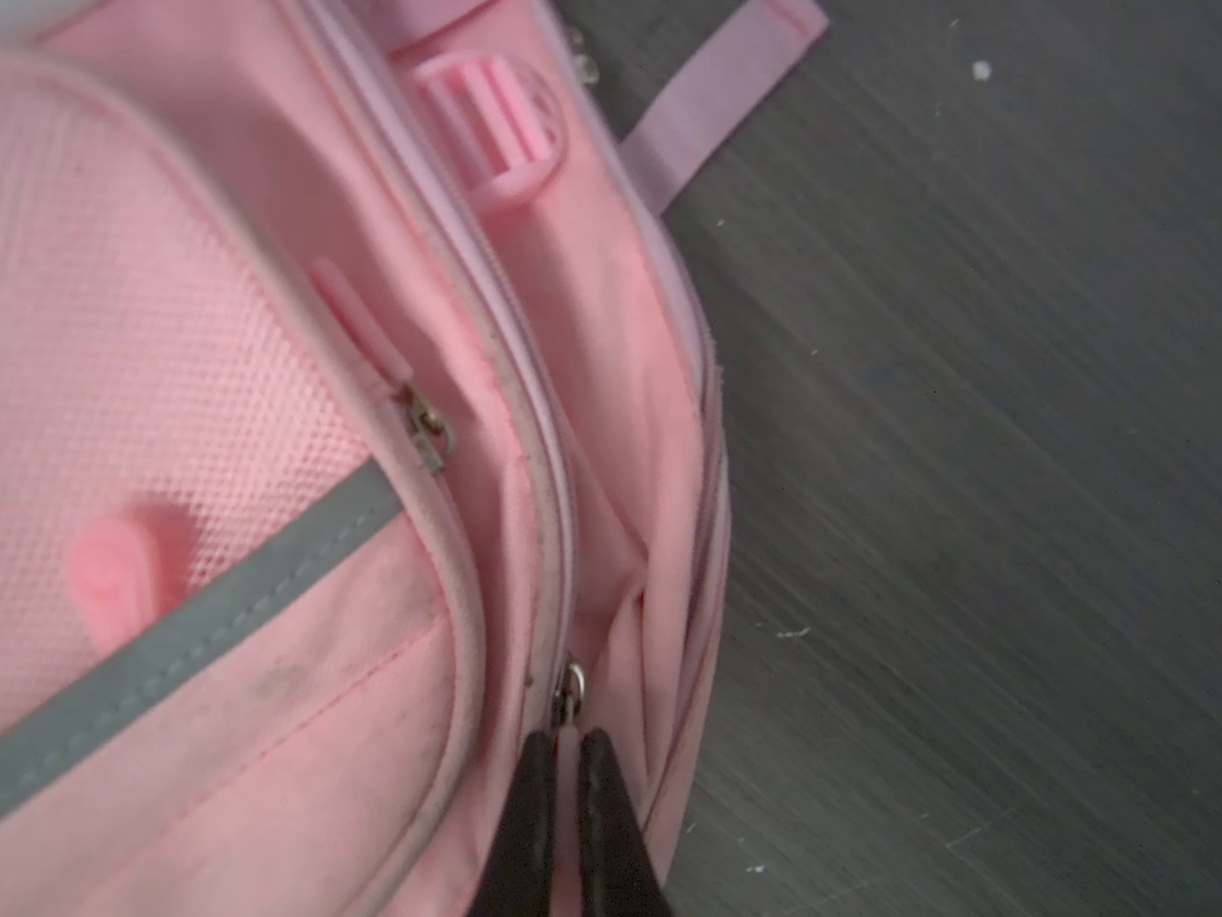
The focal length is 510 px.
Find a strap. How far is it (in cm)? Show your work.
Location: (762, 40)
Endpoints: (685, 62), (745, 116)
Apparent size = √((745 − 685)² + (116 − 62)²) = 81 px
True size ≈ 2.8 cm
Distance = focal length × true size / apparent size = 510 × 2.8 / 81 = 17.6 cm
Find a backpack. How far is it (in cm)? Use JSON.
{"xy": [299, 498], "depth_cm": 8.4}
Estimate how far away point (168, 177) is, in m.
0.077
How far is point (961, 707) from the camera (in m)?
0.178
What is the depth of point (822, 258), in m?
0.184
